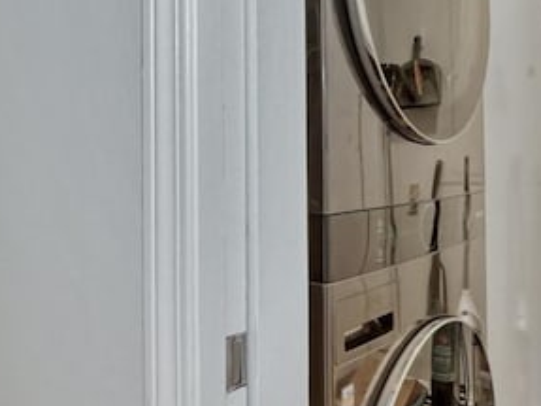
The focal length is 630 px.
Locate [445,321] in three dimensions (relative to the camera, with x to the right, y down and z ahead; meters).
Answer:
(0.29, 0.20, 1.14)

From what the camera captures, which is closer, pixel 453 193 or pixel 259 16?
pixel 259 16

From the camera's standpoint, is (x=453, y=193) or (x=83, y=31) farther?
(x=453, y=193)

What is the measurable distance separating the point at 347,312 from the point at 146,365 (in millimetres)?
353

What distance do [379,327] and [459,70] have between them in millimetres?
492

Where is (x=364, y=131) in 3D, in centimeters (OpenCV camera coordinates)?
(13, -11, 93)

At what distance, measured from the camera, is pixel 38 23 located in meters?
0.74

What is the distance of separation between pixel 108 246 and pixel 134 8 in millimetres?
253

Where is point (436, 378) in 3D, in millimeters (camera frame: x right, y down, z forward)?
(271, 290, 1134)

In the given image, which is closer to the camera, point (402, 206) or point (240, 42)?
point (240, 42)

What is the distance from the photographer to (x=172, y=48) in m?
0.60

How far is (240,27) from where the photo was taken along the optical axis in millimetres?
666

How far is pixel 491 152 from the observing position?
1553mm

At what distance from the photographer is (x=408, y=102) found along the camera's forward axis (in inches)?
39.7

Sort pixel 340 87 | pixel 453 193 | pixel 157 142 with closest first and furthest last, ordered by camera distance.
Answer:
pixel 157 142
pixel 340 87
pixel 453 193

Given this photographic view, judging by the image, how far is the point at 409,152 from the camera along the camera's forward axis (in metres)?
1.06

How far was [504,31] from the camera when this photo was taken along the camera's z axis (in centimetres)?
160

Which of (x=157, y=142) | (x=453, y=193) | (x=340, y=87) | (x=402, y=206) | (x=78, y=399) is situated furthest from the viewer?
(x=453, y=193)

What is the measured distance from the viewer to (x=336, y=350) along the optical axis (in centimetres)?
89

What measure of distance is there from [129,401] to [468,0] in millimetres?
954

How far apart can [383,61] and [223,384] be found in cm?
52

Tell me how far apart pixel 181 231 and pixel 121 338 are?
0.48 feet

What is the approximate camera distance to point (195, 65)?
611 millimetres
